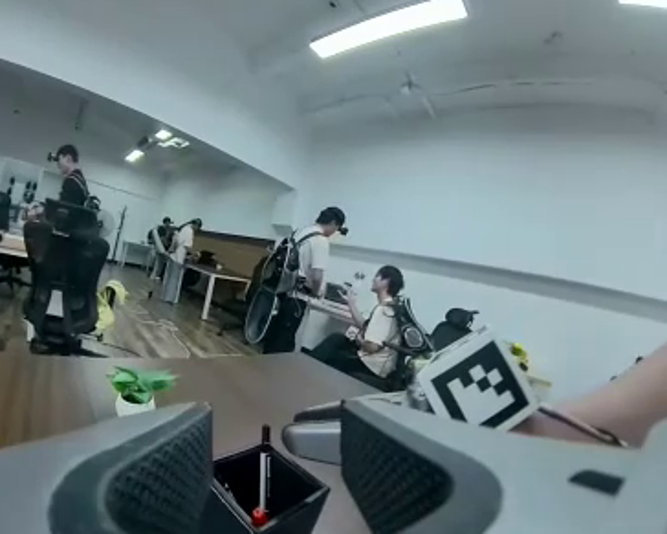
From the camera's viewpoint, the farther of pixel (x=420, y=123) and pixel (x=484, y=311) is pixel (x=420, y=123).
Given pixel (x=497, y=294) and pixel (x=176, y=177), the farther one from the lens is pixel (x=176, y=177).
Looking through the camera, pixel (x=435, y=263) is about 2.8 m away.
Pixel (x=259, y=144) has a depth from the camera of 3.0 m.
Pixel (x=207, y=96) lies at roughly 2.4 m from the camera.
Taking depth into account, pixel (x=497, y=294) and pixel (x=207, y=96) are 3.5 m apart.
